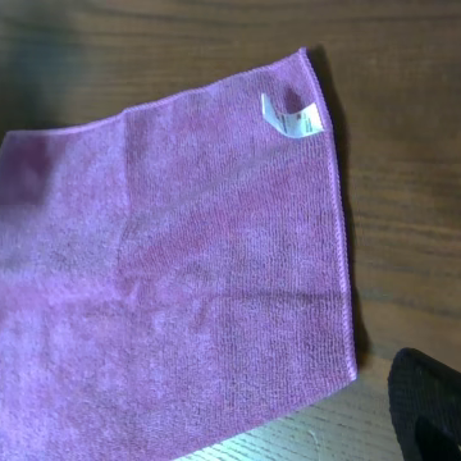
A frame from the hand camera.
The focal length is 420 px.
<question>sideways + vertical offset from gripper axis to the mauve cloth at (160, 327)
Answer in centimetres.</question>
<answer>You'd move 1.6 centimetres left and 9.1 centimetres down.</answer>
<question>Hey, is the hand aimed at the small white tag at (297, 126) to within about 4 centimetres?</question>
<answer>nope</answer>
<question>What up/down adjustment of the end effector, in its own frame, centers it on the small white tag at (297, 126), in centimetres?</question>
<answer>It's 2.7 centimetres up.</answer>
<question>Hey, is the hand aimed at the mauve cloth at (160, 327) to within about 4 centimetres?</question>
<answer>nope</answer>
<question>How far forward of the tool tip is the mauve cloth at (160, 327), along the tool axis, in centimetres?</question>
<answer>13.6 centimetres from the fingertips.</answer>
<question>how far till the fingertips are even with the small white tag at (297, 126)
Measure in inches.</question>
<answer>6.4 inches along the approach axis.</answer>
